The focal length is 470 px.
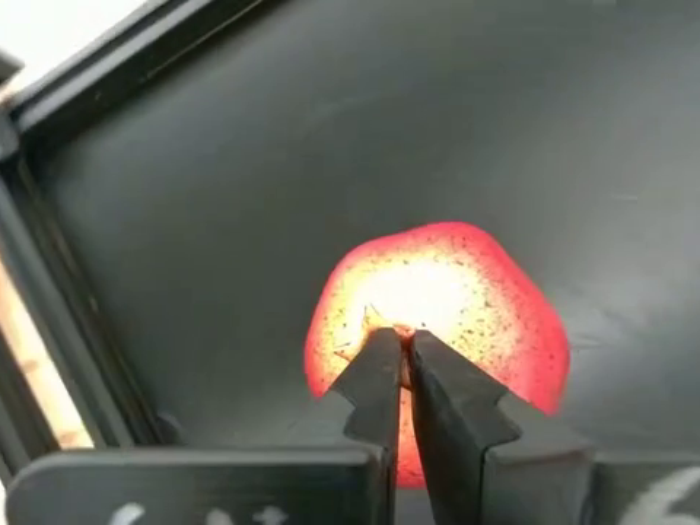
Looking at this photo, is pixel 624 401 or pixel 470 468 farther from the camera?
pixel 624 401

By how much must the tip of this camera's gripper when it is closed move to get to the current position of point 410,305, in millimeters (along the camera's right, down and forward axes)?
(3, -9, 14)

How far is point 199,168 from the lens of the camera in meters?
0.242

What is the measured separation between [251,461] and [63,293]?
24.9 cm

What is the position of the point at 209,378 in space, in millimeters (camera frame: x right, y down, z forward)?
(-72, 59, 241)

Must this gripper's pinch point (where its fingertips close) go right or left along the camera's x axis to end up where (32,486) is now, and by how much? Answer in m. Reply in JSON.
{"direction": "left", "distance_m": 0.037}

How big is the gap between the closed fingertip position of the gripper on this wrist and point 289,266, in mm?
134

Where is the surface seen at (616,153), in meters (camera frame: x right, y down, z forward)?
(0.121, -0.049, 0.210)

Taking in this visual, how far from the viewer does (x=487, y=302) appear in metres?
0.122

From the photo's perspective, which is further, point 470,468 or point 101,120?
point 101,120

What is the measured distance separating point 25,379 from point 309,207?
0.182 meters

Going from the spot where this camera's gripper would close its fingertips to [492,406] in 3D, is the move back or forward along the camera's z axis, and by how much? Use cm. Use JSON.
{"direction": "back", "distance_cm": 4.1}

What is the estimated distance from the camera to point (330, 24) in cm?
23.2

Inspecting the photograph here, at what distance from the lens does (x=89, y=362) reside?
238 millimetres

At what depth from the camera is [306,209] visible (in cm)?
23.3

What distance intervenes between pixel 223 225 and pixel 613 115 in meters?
0.191

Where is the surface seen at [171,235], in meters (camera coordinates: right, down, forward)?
(-0.092, -0.014, 0.245)

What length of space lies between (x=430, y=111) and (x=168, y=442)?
21.1cm

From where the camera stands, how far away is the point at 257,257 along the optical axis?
23.7cm

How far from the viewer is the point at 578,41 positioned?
21.3cm

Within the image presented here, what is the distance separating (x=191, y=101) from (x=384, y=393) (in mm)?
217

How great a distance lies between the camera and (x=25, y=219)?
9.45 inches

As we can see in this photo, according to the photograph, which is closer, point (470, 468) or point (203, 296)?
point (470, 468)

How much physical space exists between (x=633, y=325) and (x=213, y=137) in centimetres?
22.0

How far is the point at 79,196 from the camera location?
9.91 inches
